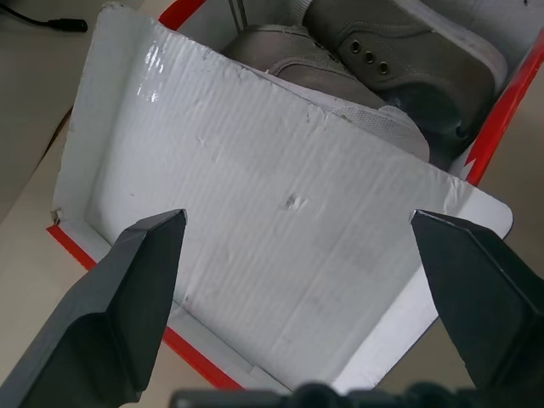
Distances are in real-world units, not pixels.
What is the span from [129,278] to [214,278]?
130 millimetres

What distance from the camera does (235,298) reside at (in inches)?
7.48

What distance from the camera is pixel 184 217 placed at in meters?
0.103

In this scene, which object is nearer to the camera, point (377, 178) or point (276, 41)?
point (377, 178)

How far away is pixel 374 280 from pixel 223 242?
0.081 m

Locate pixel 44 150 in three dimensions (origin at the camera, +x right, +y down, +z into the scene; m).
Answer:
(-0.179, -0.045, 0.263)

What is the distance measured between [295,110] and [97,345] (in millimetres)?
135

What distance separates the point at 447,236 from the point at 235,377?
0.485 ft

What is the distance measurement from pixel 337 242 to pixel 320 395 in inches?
4.45

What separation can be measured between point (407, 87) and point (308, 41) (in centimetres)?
7.0

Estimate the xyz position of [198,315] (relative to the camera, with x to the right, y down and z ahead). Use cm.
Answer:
(-4.4, 6.7, 20.6)

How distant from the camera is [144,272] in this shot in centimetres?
7.1

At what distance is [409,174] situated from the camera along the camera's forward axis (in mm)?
148

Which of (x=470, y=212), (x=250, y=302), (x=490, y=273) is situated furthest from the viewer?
(x=250, y=302)

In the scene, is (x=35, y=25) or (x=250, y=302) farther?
(x=35, y=25)

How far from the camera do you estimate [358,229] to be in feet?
0.520

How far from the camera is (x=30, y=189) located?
0.250m

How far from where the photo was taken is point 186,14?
216mm

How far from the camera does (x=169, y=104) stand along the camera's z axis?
189 millimetres

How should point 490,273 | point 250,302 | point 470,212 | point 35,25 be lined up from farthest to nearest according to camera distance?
point 35,25
point 250,302
point 470,212
point 490,273

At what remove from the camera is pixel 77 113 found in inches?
7.69

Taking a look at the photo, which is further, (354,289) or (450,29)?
(450,29)

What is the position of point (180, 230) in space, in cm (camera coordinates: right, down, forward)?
(-2.7, 0.7, 9.9)
